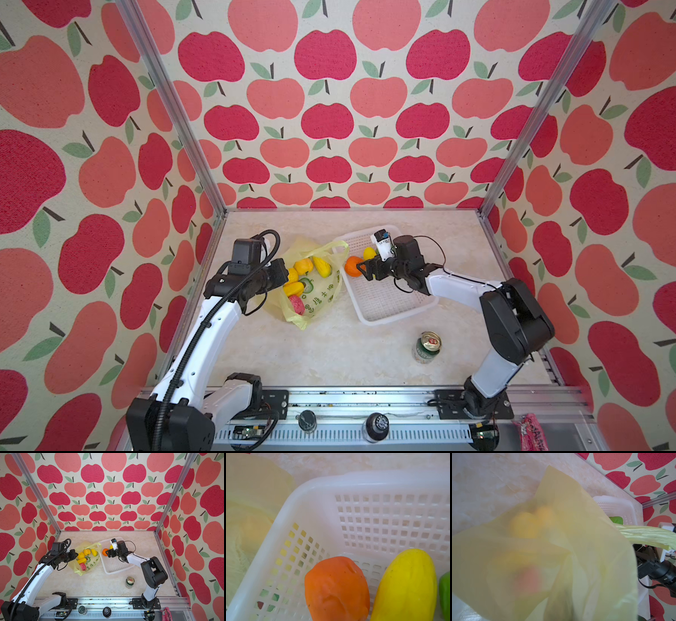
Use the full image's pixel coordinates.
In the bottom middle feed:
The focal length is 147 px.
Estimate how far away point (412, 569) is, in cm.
13.9
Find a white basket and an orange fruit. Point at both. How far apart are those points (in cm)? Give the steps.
White basket: at (416, 484), depth ~ 12.8 cm
Orange fruit: at (336, 593), depth ~ 12.7 cm
Offset in the image plane ~ 11.2 cm
Depth offset = 12.8 - 12.7 = 0.1 cm
Straight-line distance = sqrt(offset in the image plane**2 + depth offset**2) = sqrt(11.2**2 + 0.1**2) = 11.2 cm
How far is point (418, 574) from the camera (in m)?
0.14
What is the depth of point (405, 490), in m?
0.13
